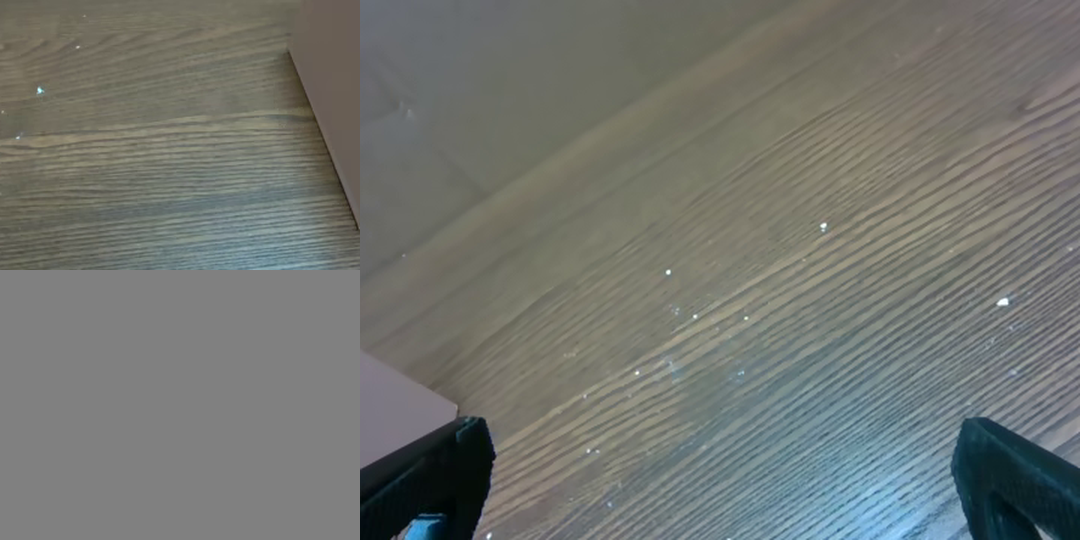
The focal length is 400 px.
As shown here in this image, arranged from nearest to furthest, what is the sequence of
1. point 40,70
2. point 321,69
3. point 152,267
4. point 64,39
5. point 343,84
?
point 152,267
point 343,84
point 321,69
point 40,70
point 64,39

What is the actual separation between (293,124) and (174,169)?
0.099 m

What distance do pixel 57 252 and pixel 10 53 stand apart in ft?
0.677

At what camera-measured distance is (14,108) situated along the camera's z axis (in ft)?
1.008

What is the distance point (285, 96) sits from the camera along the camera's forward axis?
319 millimetres

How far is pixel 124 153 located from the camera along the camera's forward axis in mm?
278

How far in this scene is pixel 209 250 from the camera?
0.748 ft

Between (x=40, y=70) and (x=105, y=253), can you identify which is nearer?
(x=105, y=253)

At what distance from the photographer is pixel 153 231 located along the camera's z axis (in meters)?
0.236

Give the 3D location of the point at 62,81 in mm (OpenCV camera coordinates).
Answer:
(-97, -45, 329)

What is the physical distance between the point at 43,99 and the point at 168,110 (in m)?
0.100

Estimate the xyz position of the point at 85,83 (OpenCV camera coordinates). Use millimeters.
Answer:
(-78, -42, 328)

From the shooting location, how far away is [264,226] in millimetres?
239

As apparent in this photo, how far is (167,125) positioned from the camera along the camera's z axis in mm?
296

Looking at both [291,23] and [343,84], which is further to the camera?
[291,23]

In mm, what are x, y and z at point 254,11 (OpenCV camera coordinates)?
(75, -124, 405)

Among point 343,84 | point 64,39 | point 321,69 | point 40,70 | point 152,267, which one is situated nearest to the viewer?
point 152,267

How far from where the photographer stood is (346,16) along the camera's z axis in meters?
0.248

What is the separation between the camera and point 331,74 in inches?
10.70

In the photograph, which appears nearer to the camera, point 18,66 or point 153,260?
point 153,260

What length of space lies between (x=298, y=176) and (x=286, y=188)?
0.045 ft

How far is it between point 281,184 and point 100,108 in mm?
147

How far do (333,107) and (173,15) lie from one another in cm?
19.7
